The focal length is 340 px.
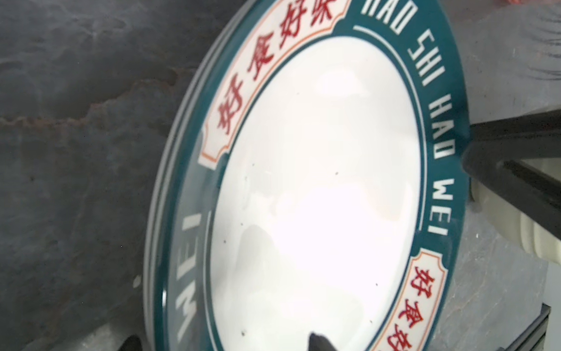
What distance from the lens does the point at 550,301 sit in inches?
26.12

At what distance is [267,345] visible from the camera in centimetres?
13.6

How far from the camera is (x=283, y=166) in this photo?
0.422 feet

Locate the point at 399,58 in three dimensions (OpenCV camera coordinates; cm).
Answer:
(5.4, -5.2, 16.6)

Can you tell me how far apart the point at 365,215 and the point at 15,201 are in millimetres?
149

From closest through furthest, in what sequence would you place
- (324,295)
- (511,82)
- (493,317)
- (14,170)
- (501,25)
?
1. (14,170)
2. (324,295)
3. (501,25)
4. (511,82)
5. (493,317)

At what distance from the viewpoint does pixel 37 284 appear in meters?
0.085

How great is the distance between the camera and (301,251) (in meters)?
0.147

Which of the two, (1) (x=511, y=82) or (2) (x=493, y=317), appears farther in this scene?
(2) (x=493, y=317)

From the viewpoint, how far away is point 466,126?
0.683 feet

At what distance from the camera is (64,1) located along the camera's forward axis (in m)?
0.079

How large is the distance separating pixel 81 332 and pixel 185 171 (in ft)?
0.202

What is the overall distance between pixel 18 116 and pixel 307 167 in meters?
0.100

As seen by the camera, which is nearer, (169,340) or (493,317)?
(169,340)

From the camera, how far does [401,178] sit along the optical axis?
196 mm

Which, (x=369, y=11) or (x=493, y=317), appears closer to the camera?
(x=369, y=11)

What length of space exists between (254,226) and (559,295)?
729 mm

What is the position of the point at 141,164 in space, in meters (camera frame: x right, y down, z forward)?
(-0.045, -0.003, 0.101)

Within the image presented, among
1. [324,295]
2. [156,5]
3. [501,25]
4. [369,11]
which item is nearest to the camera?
[156,5]

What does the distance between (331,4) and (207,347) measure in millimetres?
114

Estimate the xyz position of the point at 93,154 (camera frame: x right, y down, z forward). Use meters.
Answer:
(-0.055, -0.006, 0.091)

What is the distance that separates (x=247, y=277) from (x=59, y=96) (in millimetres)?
84

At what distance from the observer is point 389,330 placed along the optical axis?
0.657 feet
